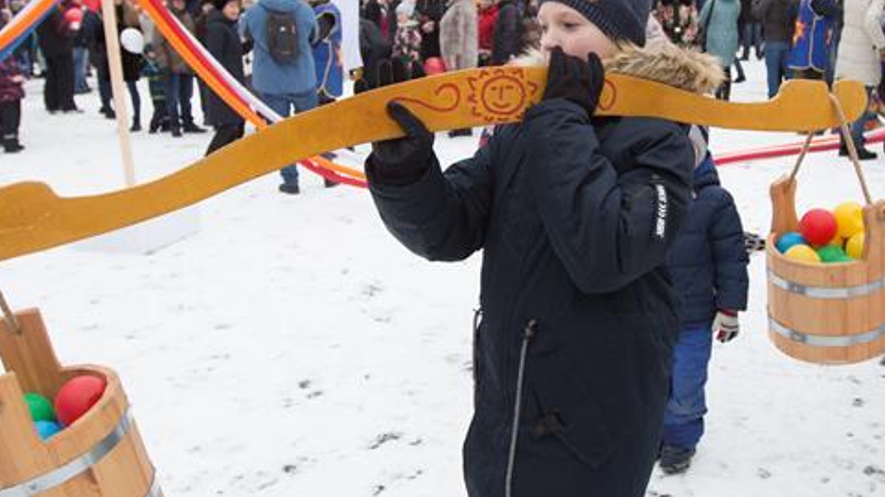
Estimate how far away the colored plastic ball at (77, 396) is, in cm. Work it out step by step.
Edges: (55, 420), (102, 375)
True span: about 14.6 cm
Span in pixels = sqrt((102 - 55)^2 + (420 - 375)^2) = 65 px
Focal length: about 870 px
Distance from the camera = focal length * true span / span in pixels = 870 * 14.6 / 65 = 195.4 cm
